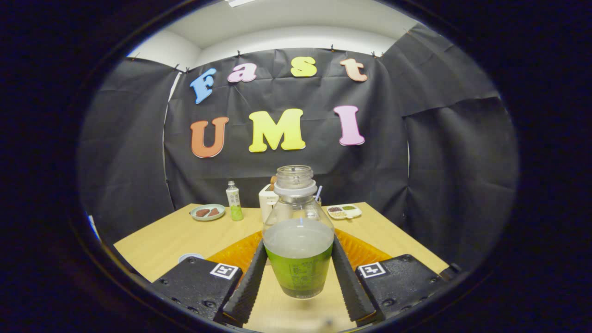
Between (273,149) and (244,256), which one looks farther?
(273,149)

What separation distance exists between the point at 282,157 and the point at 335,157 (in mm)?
308

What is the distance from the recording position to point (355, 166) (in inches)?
34.39

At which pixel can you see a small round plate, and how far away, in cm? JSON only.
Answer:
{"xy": [207, 212], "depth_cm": 63.3}

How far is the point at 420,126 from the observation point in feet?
2.25

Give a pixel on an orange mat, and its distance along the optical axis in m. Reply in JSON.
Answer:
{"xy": [231, 253], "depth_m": 0.088}

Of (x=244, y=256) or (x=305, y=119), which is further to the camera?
(x=305, y=119)

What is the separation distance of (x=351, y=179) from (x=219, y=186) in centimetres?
82.4

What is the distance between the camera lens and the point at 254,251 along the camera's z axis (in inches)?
3.87

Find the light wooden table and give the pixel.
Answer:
(162,240)

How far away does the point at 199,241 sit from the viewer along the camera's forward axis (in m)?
0.39

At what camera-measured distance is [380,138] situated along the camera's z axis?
34.24 inches

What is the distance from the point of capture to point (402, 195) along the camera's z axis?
86.2 centimetres

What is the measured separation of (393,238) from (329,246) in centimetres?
44.5

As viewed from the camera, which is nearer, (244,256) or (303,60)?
(244,256)

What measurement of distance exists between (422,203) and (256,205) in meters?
1.08

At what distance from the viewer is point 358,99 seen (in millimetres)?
850

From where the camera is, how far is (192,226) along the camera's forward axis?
0.49 meters

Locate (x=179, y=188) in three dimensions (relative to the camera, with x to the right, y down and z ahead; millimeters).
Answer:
(-870, 152, 802)

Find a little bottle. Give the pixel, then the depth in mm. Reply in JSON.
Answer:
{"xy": [234, 201], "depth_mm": 618}

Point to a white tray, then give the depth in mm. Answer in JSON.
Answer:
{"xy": [343, 211], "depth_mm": 655}

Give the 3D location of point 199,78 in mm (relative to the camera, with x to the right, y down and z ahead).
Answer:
(-834, -863, 770)
